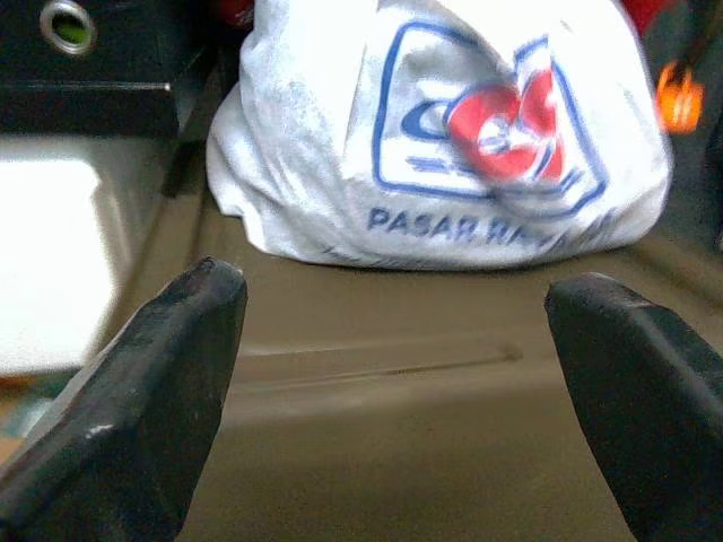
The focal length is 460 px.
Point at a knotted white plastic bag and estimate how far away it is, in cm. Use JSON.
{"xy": [453, 148], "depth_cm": 27.4}
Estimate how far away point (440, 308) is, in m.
0.273
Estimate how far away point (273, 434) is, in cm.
18.6
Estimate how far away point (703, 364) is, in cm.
6.3
